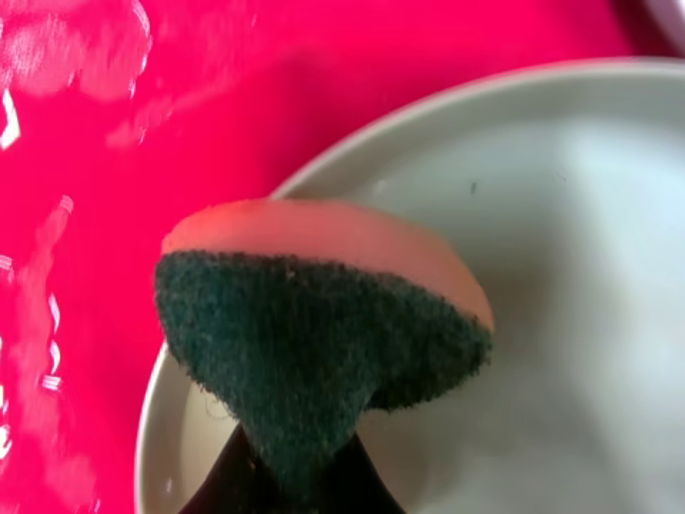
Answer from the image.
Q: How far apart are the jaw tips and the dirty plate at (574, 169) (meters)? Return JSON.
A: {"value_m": 0.080}
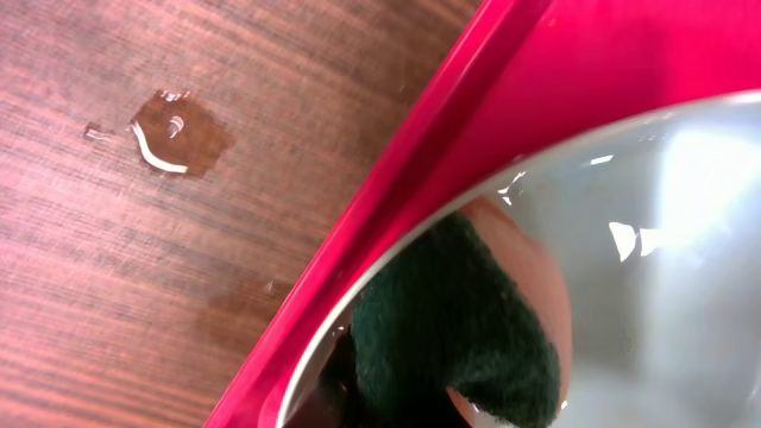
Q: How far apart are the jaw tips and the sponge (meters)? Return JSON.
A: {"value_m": 0.031}
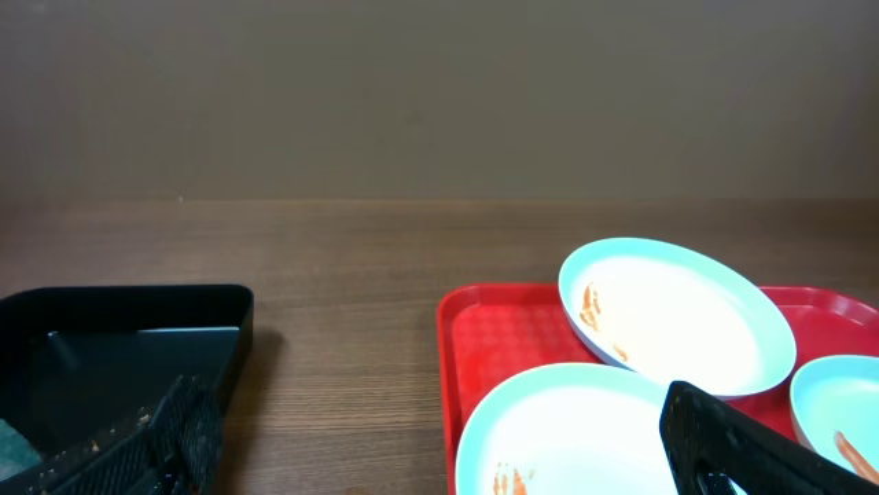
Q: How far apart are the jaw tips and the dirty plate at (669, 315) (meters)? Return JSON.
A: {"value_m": 0.374}
